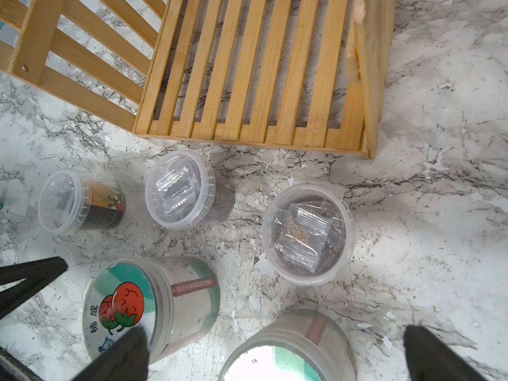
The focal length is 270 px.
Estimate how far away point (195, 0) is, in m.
0.346
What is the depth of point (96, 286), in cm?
20.5
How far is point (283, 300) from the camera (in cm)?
25.8
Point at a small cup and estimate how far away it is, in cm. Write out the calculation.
Pixel: (81, 204)
Opposite edges: (81, 176), (81, 229)
Size in the image = 229 - 176 = 53 px
Physical size ~ 5.6 cm
Distance from the camera = focal length * physical size / size in the image = 270 * 5.6 / 53 = 28.5 cm
